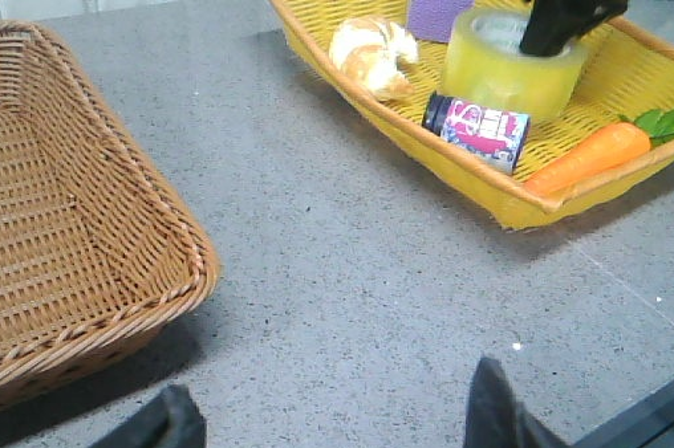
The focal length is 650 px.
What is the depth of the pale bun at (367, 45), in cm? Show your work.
Physical size ≈ 7.3 cm
Opposite edges: (340, 25), (407, 76)
Apparent size = √((407 - 340)² + (76 - 25)²) = 84 px
Distance from the camera = focal length × physical size / apparent size = 650 × 7.3 / 84 = 56.5 cm
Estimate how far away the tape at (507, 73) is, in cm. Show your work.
Physical size ≈ 10.9 cm
Opposite edges: (450, 40), (578, 81)
Apparent size = √((578 - 450)² + (81 - 40)²) = 134 px
Distance from the camera = focal length × physical size / apparent size = 650 × 10.9 / 134 = 52.9 cm
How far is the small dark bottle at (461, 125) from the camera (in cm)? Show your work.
Physical size ≈ 7.8 cm
Opposite edges: (424, 113), (522, 146)
Apparent size = √((522 - 424)² + (146 - 113)²) = 103 px
Distance from the camera = focal length × physical size / apparent size = 650 × 7.8 / 103 = 49.2 cm
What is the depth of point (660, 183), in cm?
54.7
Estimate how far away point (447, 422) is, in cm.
35.9
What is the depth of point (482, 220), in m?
0.49
